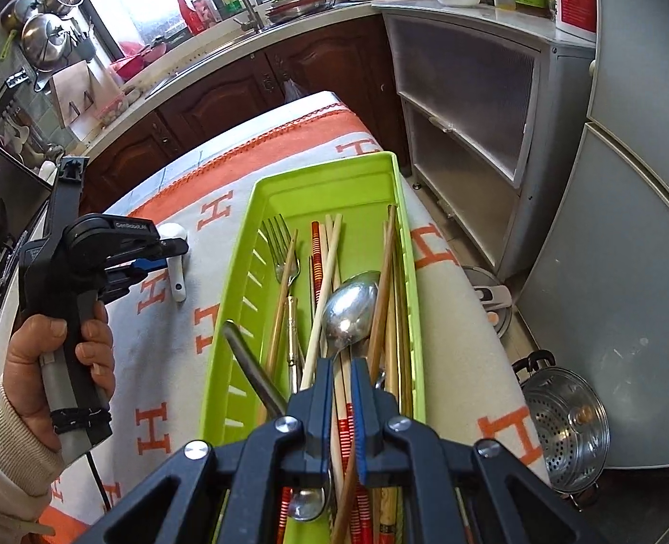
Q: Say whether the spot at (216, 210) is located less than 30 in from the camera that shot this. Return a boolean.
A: True
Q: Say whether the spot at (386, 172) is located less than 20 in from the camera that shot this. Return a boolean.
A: True
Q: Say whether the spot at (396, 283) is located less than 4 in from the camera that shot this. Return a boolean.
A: False
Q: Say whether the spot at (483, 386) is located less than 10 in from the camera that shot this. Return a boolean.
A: True
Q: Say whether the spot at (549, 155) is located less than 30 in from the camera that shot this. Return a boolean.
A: True
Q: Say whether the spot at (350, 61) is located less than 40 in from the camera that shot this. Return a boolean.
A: True
